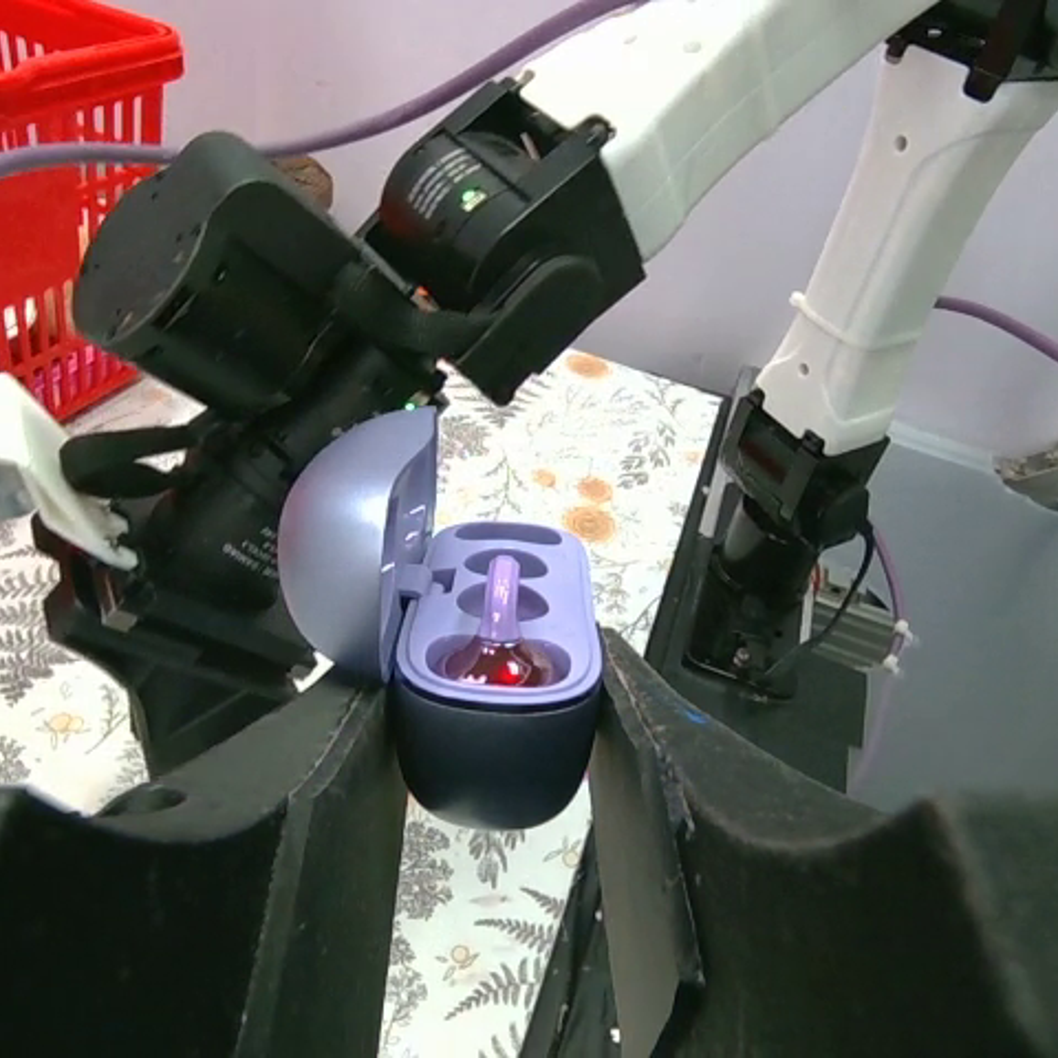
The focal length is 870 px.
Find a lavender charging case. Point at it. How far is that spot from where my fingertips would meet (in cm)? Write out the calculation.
Where the fingertips would meet: at (499, 641), depth ≈ 14.9 cm
Lavender charging case: at (384, 594), depth ≈ 10.6 cm
Ahead = object depth − fingertip depth = 10.6 − 14.9 = -4.3 cm
Right of the fingertips ≈ -1.4 cm
Down from the fingertips ≈ -1.1 cm
Straight-line distance = √(ahead² + right² + down²) = √((-4.3)² + (-1.4)² + (-1.1)²) = 4.7 cm
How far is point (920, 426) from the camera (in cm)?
79.1
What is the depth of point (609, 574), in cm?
58.4
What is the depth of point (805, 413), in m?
0.470
